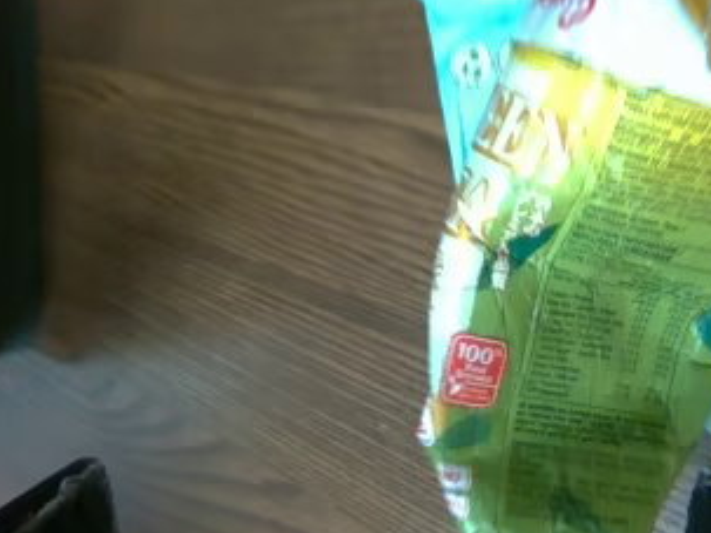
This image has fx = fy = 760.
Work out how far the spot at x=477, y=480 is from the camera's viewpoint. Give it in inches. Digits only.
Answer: 6.2
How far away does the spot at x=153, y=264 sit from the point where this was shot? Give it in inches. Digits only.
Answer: 14.7
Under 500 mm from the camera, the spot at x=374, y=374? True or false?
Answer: true
